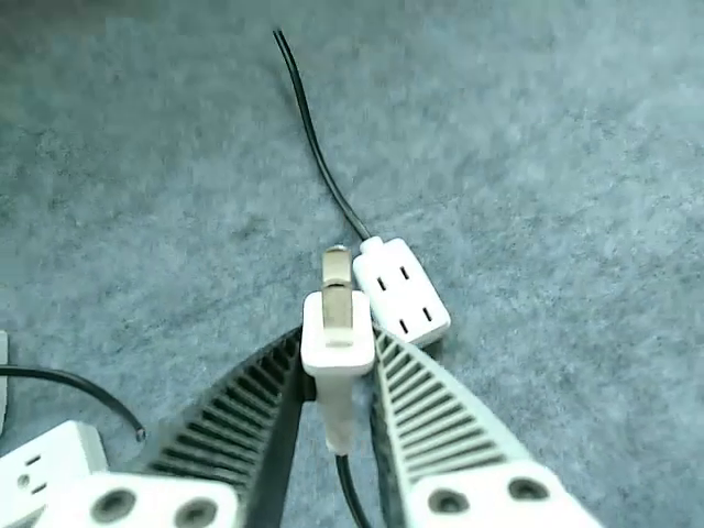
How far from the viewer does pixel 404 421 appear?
0.093m

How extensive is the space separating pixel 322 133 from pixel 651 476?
0.229 m

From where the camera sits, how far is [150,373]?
23.3 cm

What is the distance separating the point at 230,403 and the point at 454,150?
8.31 inches

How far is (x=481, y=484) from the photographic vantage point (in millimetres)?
75

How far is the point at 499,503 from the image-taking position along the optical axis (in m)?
0.071

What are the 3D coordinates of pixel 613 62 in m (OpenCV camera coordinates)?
(0.151, -0.117, 0.288)

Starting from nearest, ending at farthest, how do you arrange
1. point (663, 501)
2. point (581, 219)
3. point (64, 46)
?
point (663, 501)
point (581, 219)
point (64, 46)

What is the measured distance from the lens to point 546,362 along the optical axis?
23.4cm

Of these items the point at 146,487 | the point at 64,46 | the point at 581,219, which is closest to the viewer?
the point at 146,487

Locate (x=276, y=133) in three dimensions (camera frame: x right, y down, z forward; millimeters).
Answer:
(-41, -72, 274)

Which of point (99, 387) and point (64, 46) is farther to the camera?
point (64, 46)

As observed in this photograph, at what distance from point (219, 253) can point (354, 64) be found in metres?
0.135

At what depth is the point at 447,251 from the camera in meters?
0.252

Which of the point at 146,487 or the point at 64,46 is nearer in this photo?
the point at 146,487

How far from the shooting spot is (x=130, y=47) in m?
0.292

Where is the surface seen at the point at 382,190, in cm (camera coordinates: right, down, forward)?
(1.6, -3.9, 26.3)

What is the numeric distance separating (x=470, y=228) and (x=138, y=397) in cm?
18.0

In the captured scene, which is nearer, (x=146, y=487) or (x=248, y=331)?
(x=146, y=487)

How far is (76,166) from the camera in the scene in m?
0.268

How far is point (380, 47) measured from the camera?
293 millimetres

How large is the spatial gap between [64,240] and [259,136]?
113mm

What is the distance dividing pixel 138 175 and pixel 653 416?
281 millimetres
